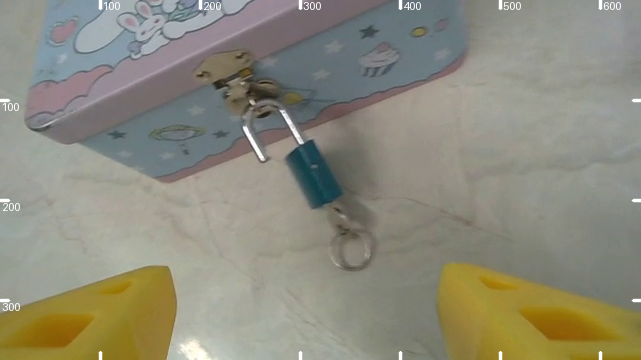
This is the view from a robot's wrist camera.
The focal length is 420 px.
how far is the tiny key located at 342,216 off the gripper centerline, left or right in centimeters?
Right: 1.6 centimetres.

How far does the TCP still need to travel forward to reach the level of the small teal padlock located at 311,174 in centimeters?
7.0 centimetres.

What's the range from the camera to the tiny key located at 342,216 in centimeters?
17.1 centimetres.

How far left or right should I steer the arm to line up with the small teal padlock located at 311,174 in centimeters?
Right: 0.4 centimetres.

